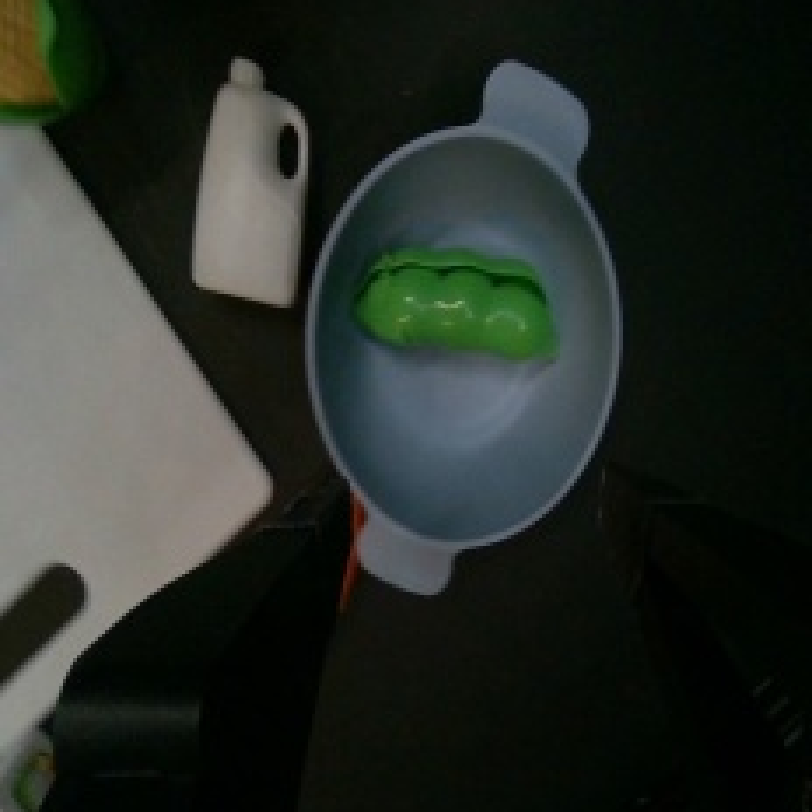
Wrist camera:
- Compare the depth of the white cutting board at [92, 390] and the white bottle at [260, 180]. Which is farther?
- Probably the white cutting board.
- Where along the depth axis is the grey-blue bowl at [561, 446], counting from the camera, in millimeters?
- Approximately 249 millimeters.
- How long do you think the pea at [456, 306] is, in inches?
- It's about 3 inches long.
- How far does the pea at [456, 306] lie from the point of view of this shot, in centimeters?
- Estimated at 23 centimeters.
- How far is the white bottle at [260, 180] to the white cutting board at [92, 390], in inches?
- About 4 inches, straight-line.
